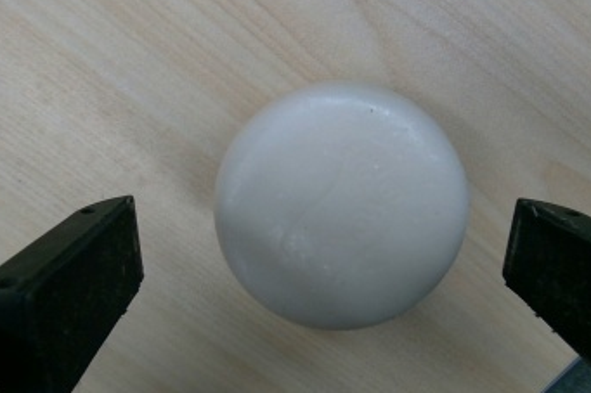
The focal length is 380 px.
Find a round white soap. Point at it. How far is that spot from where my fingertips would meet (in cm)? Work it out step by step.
Where the fingertips would meet: at (318, 206), depth: about 11.2 cm
Round white soap: at (342, 187), depth: about 9.1 cm
Ahead = object depth - fingertip depth = 9.1 - 11.2 = -2.1 cm
Right of the fingertips: about 0.4 cm
Down from the fingertips: about -0.6 cm
Straight-line distance = sqrt(ahead^2 + right^2 + down^2) = sqrt((-2.1)^2 + 0.4^2 + (-0.6)^2) = 2.2 cm
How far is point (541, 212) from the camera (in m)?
0.078
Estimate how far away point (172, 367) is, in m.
0.142
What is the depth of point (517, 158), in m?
0.124
